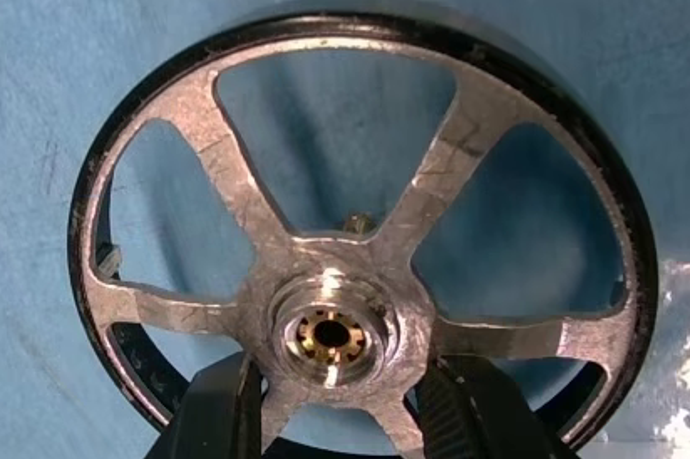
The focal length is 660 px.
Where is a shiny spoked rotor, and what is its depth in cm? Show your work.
Position in the image: (339, 324)
Edge pixels: (105, 365), (612, 148)
Size in pixels = √((612 - 105)² + (365 - 148)²) = 551 px
True size ≈ 8.1 cm
Depth = focal length × true size / size in pixels = 660 × 8.1 / 551 = 9.7 cm
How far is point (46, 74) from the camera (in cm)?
12.7
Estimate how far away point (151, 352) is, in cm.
11.7
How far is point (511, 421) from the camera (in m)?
0.08
